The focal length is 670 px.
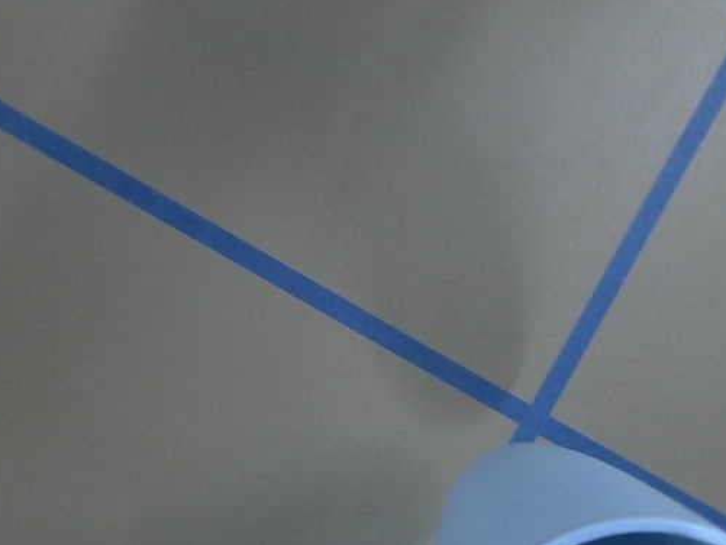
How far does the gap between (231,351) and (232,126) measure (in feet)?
0.311

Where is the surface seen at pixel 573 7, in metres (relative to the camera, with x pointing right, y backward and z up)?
(0.092, -0.295, 0.116)

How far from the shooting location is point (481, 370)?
0.971 feet

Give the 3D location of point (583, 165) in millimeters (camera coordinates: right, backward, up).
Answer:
(98, -297, 47)

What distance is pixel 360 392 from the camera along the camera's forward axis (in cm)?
29.3

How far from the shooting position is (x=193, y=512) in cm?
29.0

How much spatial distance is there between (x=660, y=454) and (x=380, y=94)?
0.674 ft

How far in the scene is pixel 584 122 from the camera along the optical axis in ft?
0.973

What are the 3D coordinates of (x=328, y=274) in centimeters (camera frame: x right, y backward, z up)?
(-1.5, -29.2, -0.1)

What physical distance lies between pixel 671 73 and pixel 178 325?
24.3 centimetres

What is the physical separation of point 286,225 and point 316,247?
16 millimetres

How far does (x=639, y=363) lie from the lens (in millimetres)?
300

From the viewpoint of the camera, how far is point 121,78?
0.286 m

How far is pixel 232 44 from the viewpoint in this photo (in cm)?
28.8

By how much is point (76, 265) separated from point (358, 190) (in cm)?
12.2

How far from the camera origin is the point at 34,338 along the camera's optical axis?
0.938ft

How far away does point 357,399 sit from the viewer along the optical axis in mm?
293

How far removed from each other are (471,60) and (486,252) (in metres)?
0.083
